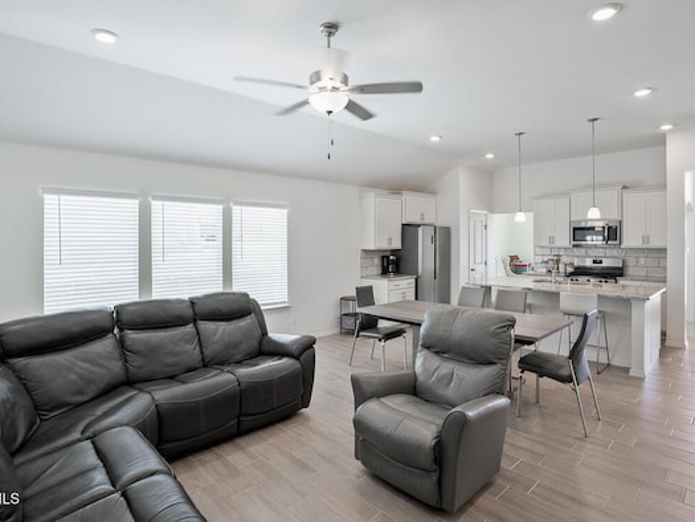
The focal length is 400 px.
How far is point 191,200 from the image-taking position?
517cm

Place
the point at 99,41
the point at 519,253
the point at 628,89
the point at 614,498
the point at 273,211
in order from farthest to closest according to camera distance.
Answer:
the point at 519,253 > the point at 273,211 > the point at 628,89 > the point at 99,41 > the point at 614,498

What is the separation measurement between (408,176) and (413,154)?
31.2 inches

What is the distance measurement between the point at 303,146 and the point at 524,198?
15.3ft

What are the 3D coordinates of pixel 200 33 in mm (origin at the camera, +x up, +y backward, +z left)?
(1631, -2900, 1053)

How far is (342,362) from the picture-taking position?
5.08 m

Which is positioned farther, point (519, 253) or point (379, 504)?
point (519, 253)

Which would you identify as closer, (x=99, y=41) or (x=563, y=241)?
(x=99, y=41)

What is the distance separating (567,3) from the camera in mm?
2504

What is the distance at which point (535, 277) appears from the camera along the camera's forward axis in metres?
6.60

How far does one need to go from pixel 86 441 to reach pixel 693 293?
9439mm

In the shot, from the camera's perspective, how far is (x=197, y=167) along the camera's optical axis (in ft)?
17.2

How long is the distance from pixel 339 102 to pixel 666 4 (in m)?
2.19

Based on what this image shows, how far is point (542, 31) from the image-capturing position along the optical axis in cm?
283

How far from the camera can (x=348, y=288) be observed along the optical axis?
6.99 m

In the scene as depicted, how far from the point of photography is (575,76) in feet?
11.9

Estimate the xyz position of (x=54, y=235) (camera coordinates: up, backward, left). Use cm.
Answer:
(27, -424, 304)

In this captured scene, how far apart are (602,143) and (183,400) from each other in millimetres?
6622

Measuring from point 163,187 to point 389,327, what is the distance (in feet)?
10.7

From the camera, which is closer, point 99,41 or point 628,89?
point 99,41

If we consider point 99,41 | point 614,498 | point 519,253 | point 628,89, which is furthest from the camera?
point 519,253

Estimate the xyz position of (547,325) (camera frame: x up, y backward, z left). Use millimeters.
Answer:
(-566, -3487, -1766)

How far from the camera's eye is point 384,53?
320cm
